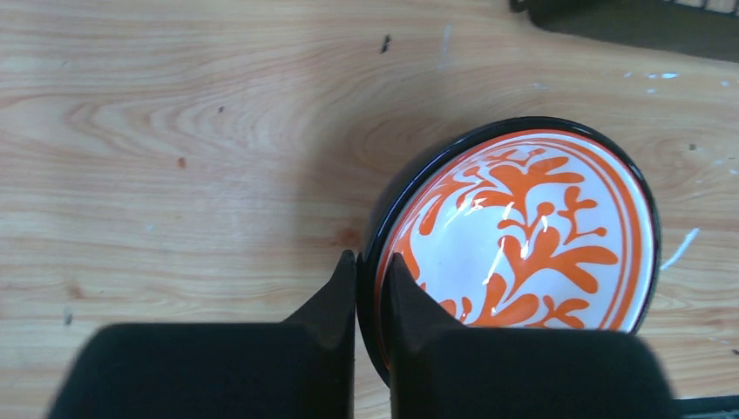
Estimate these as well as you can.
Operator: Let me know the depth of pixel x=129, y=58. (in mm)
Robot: 159 millimeters.
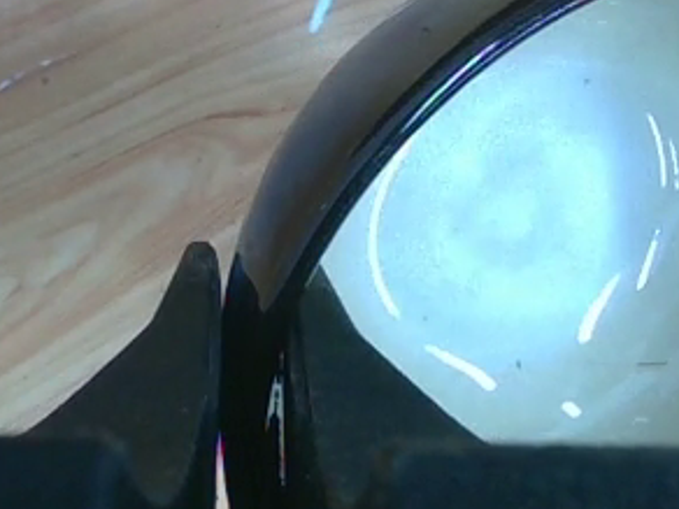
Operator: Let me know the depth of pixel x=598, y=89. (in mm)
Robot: 175 millimeters.
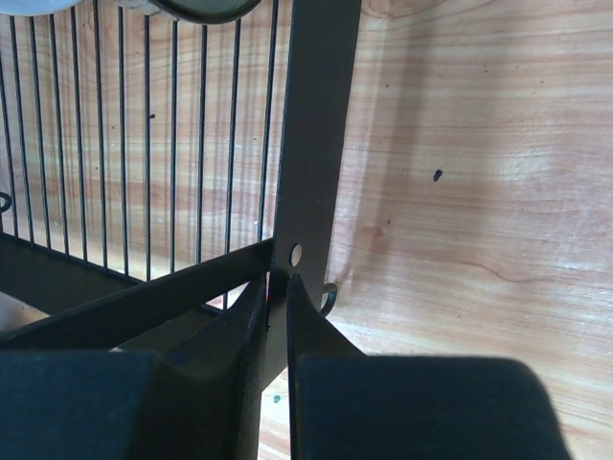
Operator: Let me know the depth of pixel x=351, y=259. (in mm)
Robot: 199 millimeters.
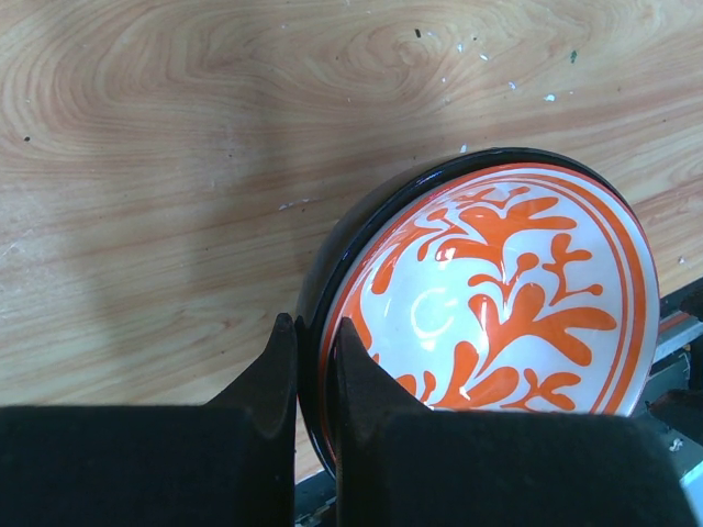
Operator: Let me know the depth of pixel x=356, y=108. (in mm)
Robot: 189 millimeters.
